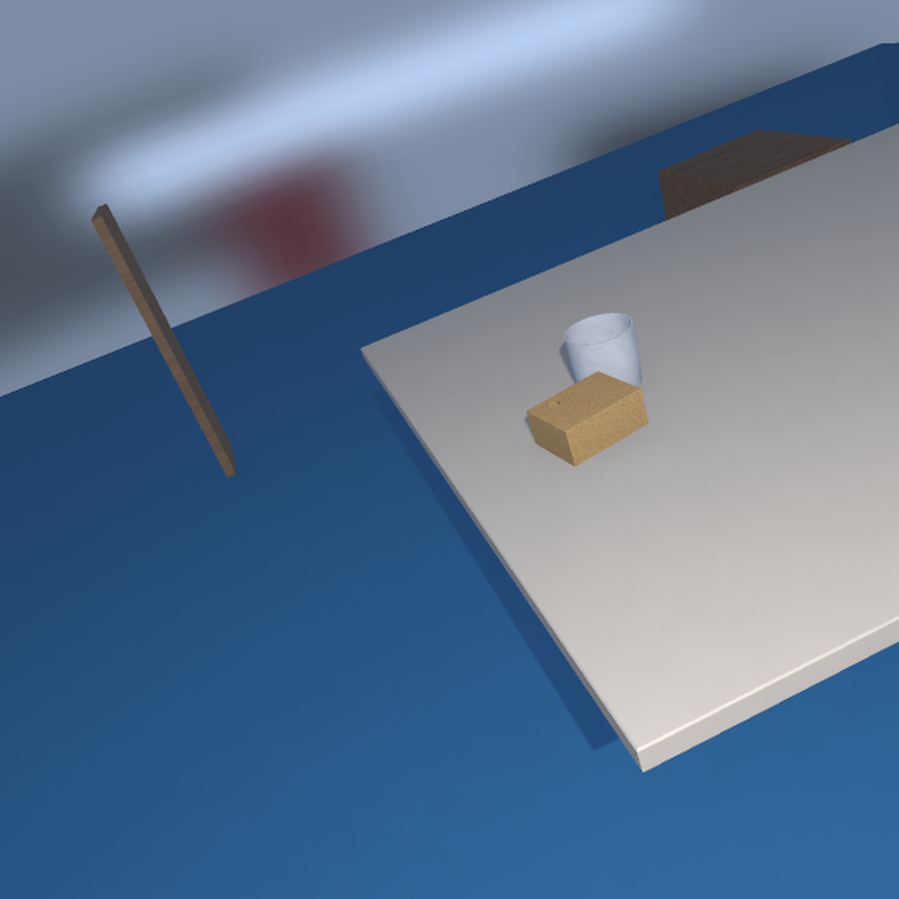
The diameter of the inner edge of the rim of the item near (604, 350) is 9.4 cm.
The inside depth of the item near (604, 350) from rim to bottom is 8.9 cm.
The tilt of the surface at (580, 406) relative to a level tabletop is 0 deg.
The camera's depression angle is 29 deg.
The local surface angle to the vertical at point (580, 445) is 0 deg.
